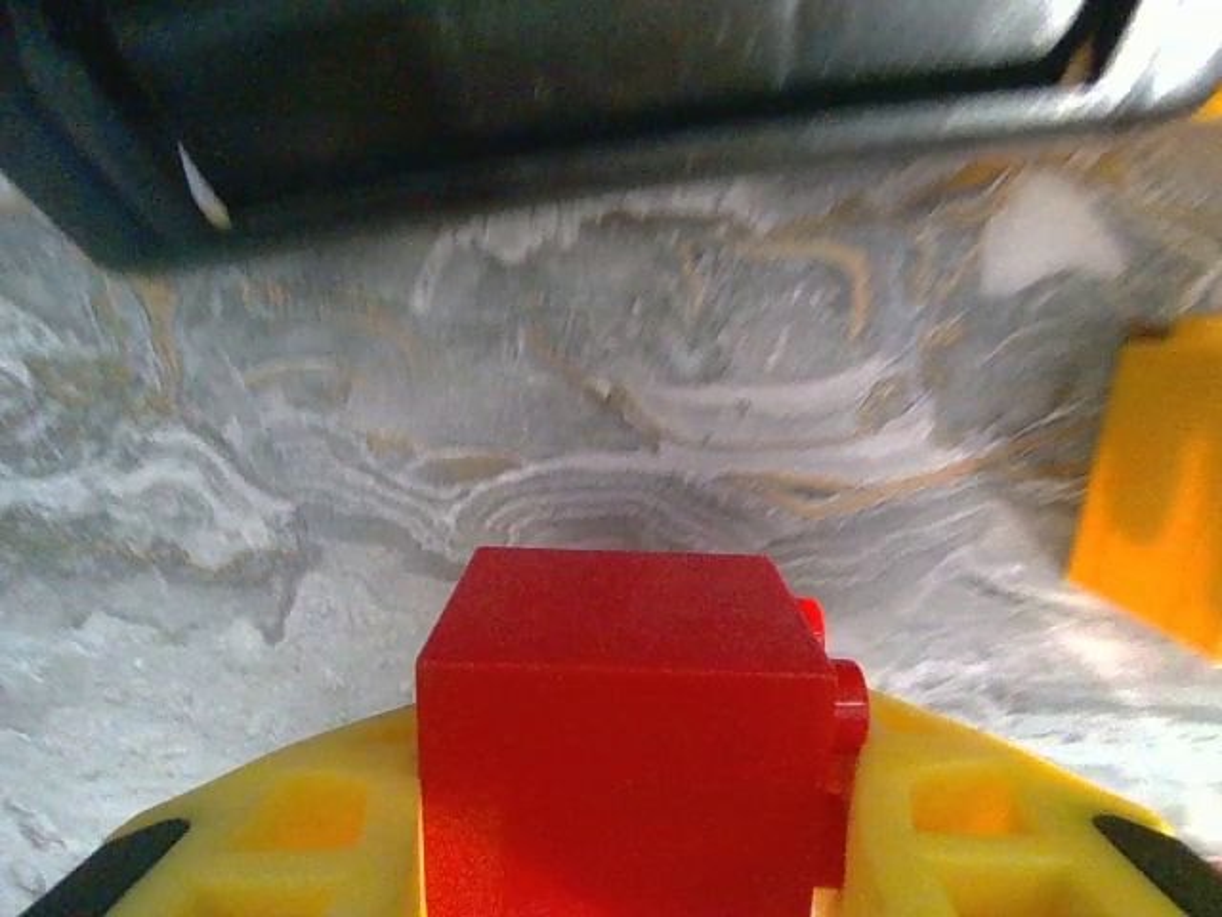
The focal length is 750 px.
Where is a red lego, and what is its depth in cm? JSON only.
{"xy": [642, 726], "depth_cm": 6.2}
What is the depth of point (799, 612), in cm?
7.5
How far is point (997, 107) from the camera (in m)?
0.077
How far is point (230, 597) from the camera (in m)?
0.119
